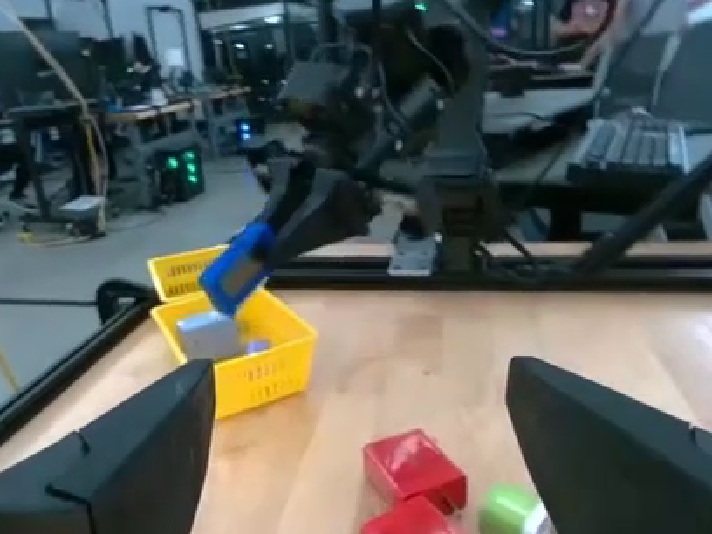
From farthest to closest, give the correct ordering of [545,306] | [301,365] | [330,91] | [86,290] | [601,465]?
1. [86,290]
2. [545,306]
3. [301,365]
4. [330,91]
5. [601,465]

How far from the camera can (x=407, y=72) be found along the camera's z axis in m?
0.421

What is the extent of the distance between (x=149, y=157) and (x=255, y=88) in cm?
142.8

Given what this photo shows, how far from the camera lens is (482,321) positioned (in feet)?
1.989

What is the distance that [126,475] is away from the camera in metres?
0.065

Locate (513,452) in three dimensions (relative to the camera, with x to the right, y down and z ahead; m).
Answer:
(0.111, 0.132, 0.409)

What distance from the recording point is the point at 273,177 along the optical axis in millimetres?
422

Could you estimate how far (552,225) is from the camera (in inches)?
36.83

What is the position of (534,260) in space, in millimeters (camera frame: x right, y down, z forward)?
(207, -7, 682)

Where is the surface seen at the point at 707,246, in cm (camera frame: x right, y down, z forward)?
(43.1, -2.4, 73.4)

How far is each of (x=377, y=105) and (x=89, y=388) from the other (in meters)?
0.369

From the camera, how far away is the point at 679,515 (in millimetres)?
67

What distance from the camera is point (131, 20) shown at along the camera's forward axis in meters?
5.111

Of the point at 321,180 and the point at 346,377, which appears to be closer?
the point at 321,180

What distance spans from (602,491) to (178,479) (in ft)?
0.199

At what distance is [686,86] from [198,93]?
4664mm

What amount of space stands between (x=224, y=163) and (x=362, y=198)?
5.848m

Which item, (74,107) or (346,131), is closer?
(346,131)

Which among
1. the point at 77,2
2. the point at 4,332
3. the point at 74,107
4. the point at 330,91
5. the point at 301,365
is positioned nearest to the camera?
the point at 330,91

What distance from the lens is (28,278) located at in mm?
3363

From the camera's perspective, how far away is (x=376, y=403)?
0.472 m

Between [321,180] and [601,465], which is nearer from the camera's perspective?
[601,465]

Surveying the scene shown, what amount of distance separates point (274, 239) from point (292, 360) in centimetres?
12.4
